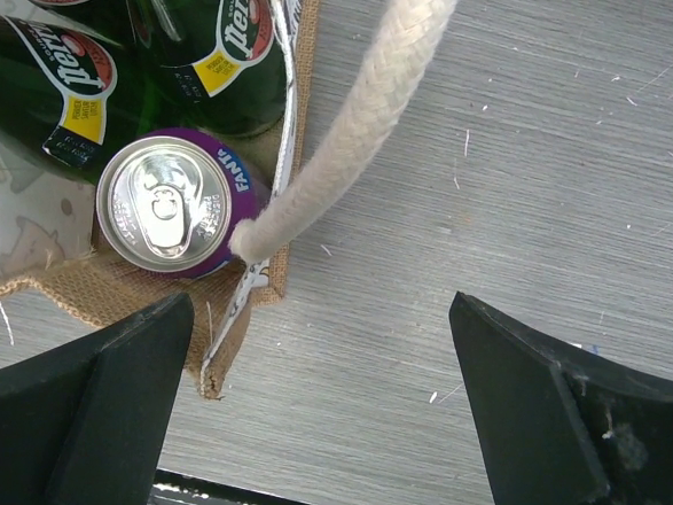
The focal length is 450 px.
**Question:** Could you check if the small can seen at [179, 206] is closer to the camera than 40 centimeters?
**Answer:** Yes

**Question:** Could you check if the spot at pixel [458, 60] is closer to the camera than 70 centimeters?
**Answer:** Yes

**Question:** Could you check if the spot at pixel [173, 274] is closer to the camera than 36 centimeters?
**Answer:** Yes

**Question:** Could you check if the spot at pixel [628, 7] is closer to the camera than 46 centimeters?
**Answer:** Yes

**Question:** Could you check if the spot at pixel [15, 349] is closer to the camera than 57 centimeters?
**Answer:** Yes

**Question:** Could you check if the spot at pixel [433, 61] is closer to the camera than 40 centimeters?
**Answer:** Yes

